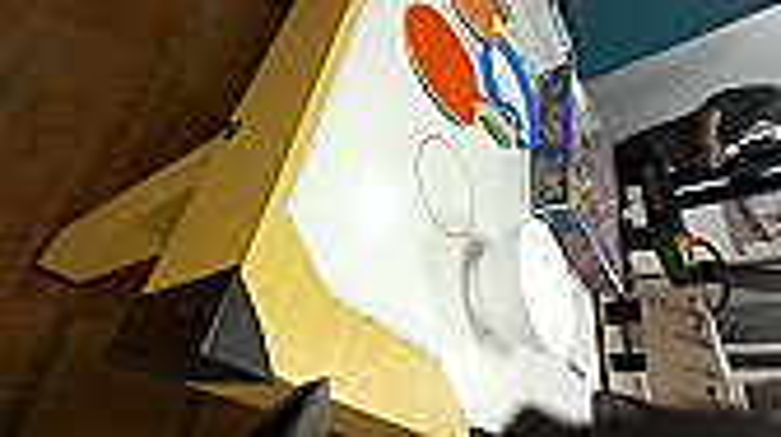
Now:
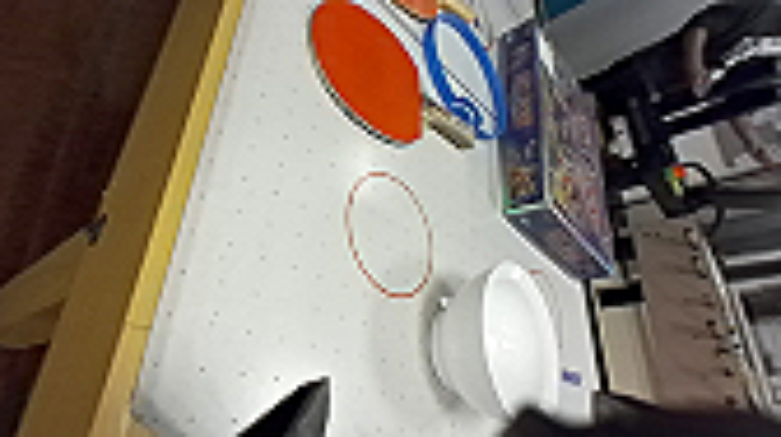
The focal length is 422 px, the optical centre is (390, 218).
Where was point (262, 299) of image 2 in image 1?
[359, 189]
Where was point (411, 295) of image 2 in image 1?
[457, 236]
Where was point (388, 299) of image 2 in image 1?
[439, 232]
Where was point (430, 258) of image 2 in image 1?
[471, 216]
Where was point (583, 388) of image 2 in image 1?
[585, 385]
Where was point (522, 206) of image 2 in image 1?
[548, 206]
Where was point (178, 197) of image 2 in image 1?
[323, 95]
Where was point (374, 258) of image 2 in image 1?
[432, 197]
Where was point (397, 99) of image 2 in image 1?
[459, 90]
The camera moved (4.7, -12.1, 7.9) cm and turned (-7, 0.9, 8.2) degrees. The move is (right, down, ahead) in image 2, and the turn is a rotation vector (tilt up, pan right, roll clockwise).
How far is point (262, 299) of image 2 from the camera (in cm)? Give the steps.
Match in image 1: (359, 189)
Lens distortion: small
With the camera's turn undone = (359, 189) rotated by (7, -0.9, -8.2) degrees = (344, 142)
Parallax in y = 142 − 299 = -157 px
Pixels from centre = 142 − 218 = -76 px
Depth = (focal length × move down − pixels from centre × move ahead) / parallax = (422 × (-12.1) − (-76) × 7.9) / (-157) = (-5106.2 − (-600.4)) / (-157) = -4505.8 / (-157) = 28.7 cm
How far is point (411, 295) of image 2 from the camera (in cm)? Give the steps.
Match in image 1: (457, 236)
Lens distortion: small
With the camera's turn undone = (457, 236) rotated by (7, -0.9, -8.2) degrees = (449, 175)
Parallax in y = 175 − 295 = -120 px
Pixels from centre = 175 − 218 = -43 px
Depth = (focal length × move down − pixels from centre × move ahead) / parallax = (422 × (-12.1) − (-43) × 7.9) / (-120) = (-5106.2 − (-339.7)) / (-120) = -4766.5 / (-120) = 39.7 cm
